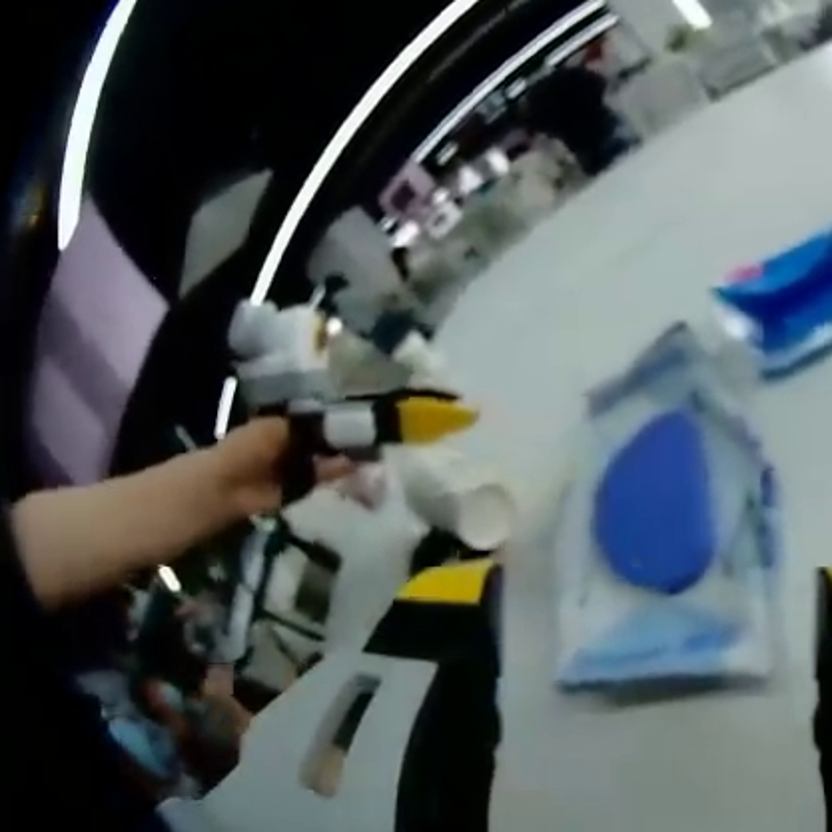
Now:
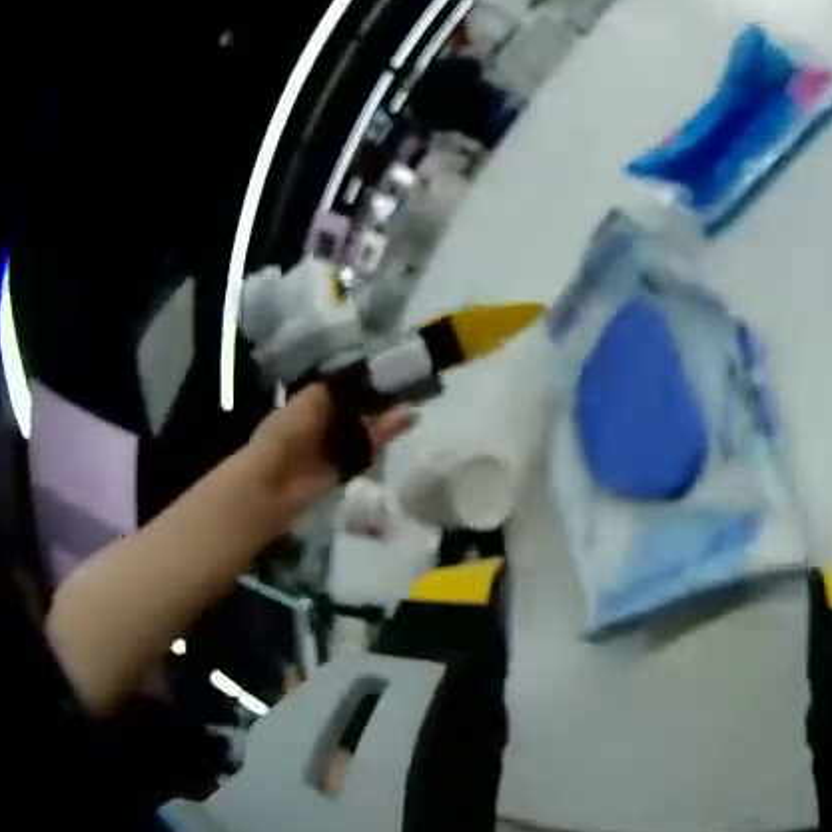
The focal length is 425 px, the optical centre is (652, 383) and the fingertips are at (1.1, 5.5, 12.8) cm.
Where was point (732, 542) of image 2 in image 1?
[712, 644]
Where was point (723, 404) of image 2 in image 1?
[735, 528]
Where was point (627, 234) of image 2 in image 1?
[687, 350]
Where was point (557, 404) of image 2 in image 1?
[580, 475]
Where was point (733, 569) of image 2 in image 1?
[708, 667]
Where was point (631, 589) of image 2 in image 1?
[610, 657]
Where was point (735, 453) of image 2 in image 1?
[734, 573]
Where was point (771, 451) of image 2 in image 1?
[765, 580]
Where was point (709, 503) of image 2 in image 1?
[699, 607]
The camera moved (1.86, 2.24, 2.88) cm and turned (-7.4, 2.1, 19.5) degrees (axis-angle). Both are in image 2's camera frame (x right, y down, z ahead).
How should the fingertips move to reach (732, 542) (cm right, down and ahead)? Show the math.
In image 1: (712, 644)
Lens distortion: too large to triangulate
Estimated depth ≈ 14.2 cm
Right of the camera ≈ 2.9 cm
Down from the camera ≈ 5.7 cm
From the fingertips = (right, down, depth) − fingertips = (2.9, 5.7, 14.2) − (1.1, 5.5, 12.8) = (1.8, 0.2, 1.4) cm
Between the fingers? maybe
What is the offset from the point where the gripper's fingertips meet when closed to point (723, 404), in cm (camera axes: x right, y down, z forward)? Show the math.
In image 1: (735, 528)
Lens distortion: too large to triangulate
Estimated depth ≈ 17.0 cm
Right of the camera = (x − centre x) × depth / focal length = (723 − 652) × 17.0 / 425 = 2.8 cm
Down from the camera = (y − centre y) × depth / focal length = (404 − 383) × 17.0 / 425 = 0.8 cm
From the fingertips = (right, down, depth) − fingertips = (2.8, 0.8, 17.0) − (1.1, 5.5, 12.8) = (1.7, -4.7, 4.2) cm
Between the fingers? no
